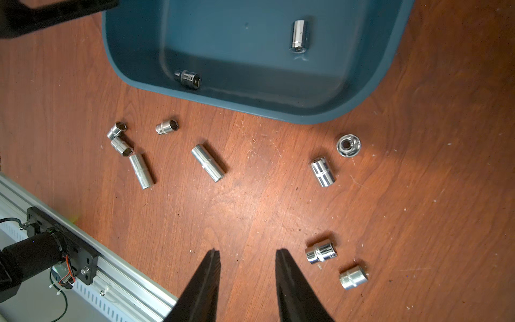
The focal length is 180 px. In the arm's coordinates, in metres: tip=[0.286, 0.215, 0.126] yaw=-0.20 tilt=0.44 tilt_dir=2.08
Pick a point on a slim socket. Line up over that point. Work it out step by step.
Slim socket: pixel (136, 160)
Going straight down, the gripper lands at: (282, 193)
Offset right in the picture ≈ -0.201 m
Offset up in the picture ≈ 0.027 m
Picture right, in the arm's axes = (cos(yaw), sin(yaw)) = (cos(-0.20), sin(-0.20)) = (0.980, -0.199)
Picture up, in the arm's axes = (-sin(yaw), cos(yaw)) = (0.199, 0.980)
Move = offset right × picture right + offset up × picture up = -0.201 × (0.980, -0.199) + 0.027 × (0.199, 0.980) = (-0.192, 0.066) m
Goal = tip + move = (0.286, 0.215) + (-0.192, 0.066) = (0.094, 0.281) m
Distance to move = √((-0.192)² + 0.066²) = 0.203 m
Lined up before moving (within 0.02 m)? 0.203 ≥ 0.02, so no
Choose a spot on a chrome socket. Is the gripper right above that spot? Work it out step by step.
Chrome socket: pixel (320, 252)
Going straight down, the gripper lands at: (282, 193)
Offset right in the picture ≈ 0.044 m
Offset up in the picture ≈ -0.049 m
Picture right, in the arm's axes = (cos(yaw), sin(yaw)) = (cos(-0.20), sin(-0.20)) = (0.980, -0.199)
Picture up, in the arm's axes = (-sin(yaw), cos(yaw)) = (0.199, 0.980)
Move = offset right × picture right + offset up × picture up = 0.044 × (0.980, -0.199) + (-0.049) × (0.199, 0.980) = (0.033, -0.057) m
Goal = tip + move = (0.286, 0.215) + (0.033, -0.057) = (0.319, 0.158) m
Distance to move = √(0.033² + (-0.057)²) = 0.066 m
Lined up (within 0.02 m)? 0.066 ≥ 0.02, so no
